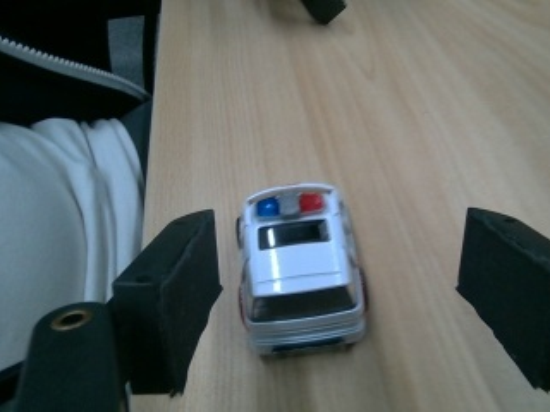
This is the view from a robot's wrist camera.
Question: Which is further off, the toy car @ x=301, y=272 or the spot at pixel x=48, y=158?
Answer: spot at pixel x=48, y=158

Question: what is distance between the toy car @ x=301, y=272 and the spot at pixel x=437, y=363
Give it in cm. A rough figure will do. Leave out the unit.
Answer: 6

Question: how far apart the spot at pixel x=315, y=134 and the spot at pixel x=403, y=134
Give it in cm. A rough figure will do. Leave out the unit.
Answer: 4

Question: camera to the spot at pixel x=549, y=57 distance pls
Give it in cm. A rough figure will do. Leave out the unit.
Answer: 20

Question: What distance separates the spot at pixel x=48, y=158 from the spot at pixel x=549, y=57? Give it in cm. A rough figure will do. Leave out the unit.
Answer: 30

